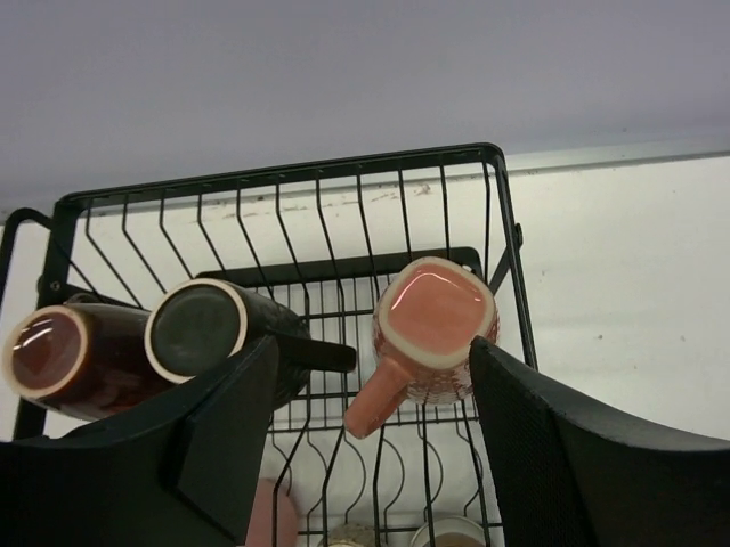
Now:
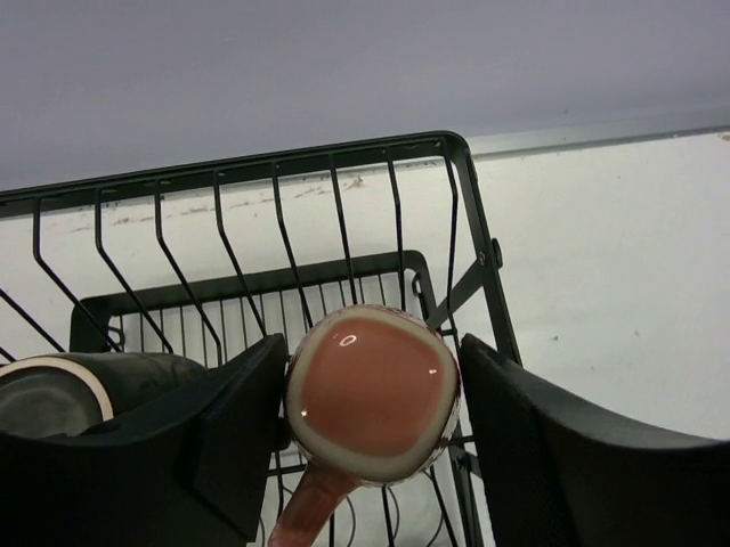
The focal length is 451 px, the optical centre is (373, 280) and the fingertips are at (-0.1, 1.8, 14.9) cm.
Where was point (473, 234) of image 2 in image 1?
[504, 223]
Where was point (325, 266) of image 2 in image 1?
[394, 257]
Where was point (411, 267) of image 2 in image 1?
[467, 263]
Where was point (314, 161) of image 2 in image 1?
[387, 163]
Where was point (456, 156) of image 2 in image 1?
[493, 161]
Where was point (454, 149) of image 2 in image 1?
[491, 156]
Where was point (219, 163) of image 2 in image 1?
[319, 163]
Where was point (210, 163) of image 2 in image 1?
[312, 163]
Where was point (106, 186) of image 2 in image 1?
[242, 177]
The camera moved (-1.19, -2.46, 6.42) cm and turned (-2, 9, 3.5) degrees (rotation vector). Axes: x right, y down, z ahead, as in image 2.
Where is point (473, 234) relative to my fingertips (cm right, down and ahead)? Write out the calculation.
Match in image 1: (504, 223)
Lens distortion: small
With the camera's turn undone = (504, 223) rotated by (2, -9, -3.5) degrees = (426, 203)
Shift in x = 426 - 473 = -47 px
Pixels from centre = 426 - 373 = 53 px
Depth = (focal length · move right - pixels from centre · move ahead) / shift = (451 · (-1.19) - 53 · 6.42) / (-47) = (-536.69 - 340.26) / (-47) = -876.95 / (-47) = 18.7 cm
Right of the camera = (x - centre x) · depth / focal length = (473 - 373) · 18.7 / 451 = 4.1 cm
Down from the camera = (y - centre y) · depth / focal length = (234 - 280) · 18.7 / 451 = -1.9 cm
From the fingertips = (right, down, depth) - fingertips = (4.1, -1.9, 18.7) - (-0.1, 1.8, 14.9) = (4.2, -3.7, 3.8) cm
Between the fingers? no
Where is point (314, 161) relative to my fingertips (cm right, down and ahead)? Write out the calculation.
Match in image 1: (387, 163)
Lens distortion: small, but there's too little parallax to triangulate reliably
Depth ≈ 18.5 cm
Right of the camera = (x - centre x) · depth / focal length = (314 - 373) · 18.5 / 451 = -2.4 cm
Down from the camera = (y - centre y) · depth / focal length = (161 - 280) · 18.5 / 451 = -4.9 cm
From the fingertips = (right, down, depth) - fingertips = (-2.4, -4.9, 18.5) - (-0.1, 1.8, 14.9) = (-2.3, -6.7, 3.6) cm
Between the fingers? no
